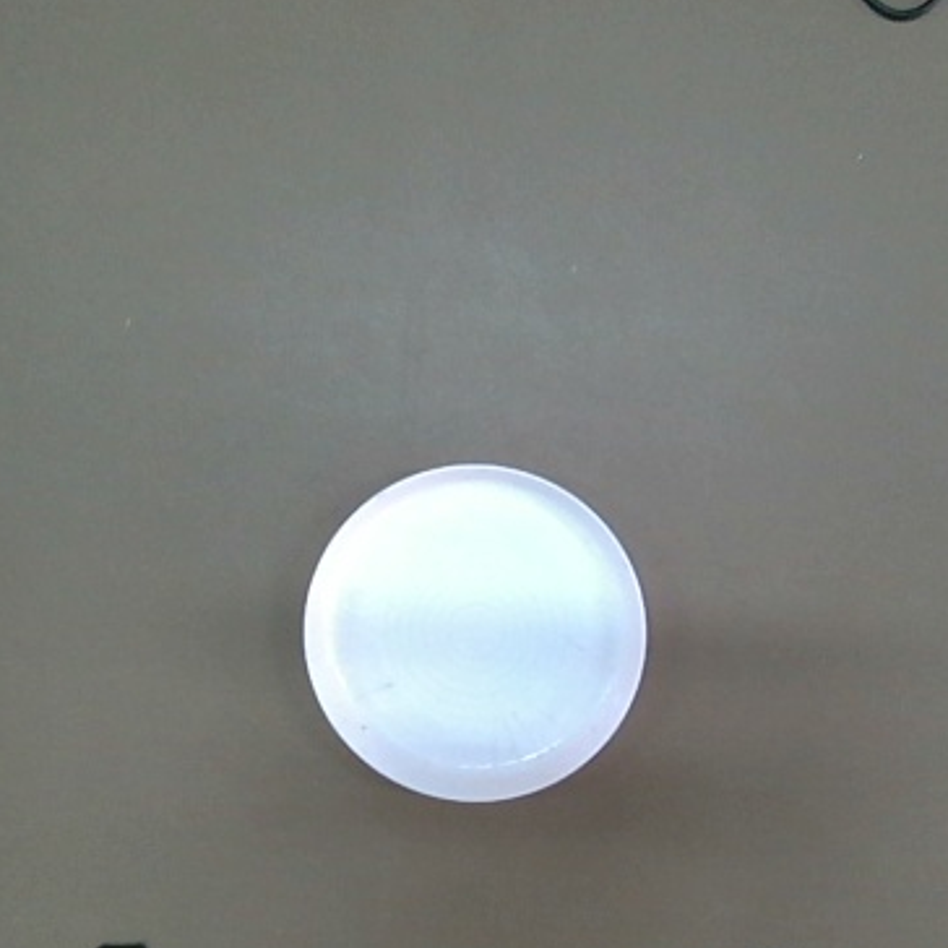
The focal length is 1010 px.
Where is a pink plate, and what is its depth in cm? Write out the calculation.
Position in the image: (475, 634)
Edge pixels: (303, 632), (647, 632)
Span in the image = 647 - 303 = 344 px
Real span ≈ 18.5 cm
Distance from the camera = focal length · real span / span in the image = 1010 · 18.5 / 344 = 54.3 cm
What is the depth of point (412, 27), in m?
0.513
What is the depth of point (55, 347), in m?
0.538
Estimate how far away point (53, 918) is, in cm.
58.5
